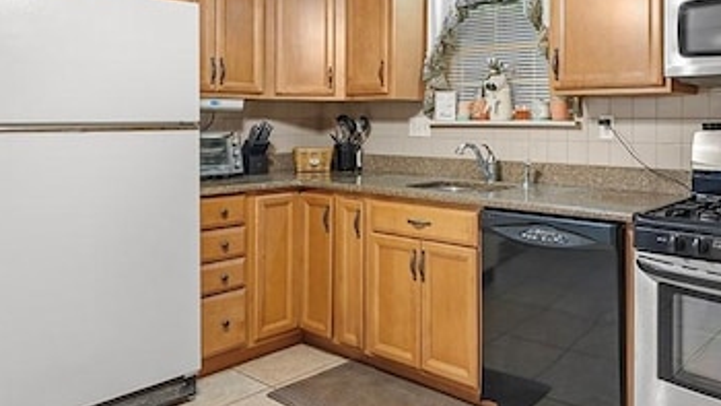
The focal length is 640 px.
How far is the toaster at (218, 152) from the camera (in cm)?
343.9
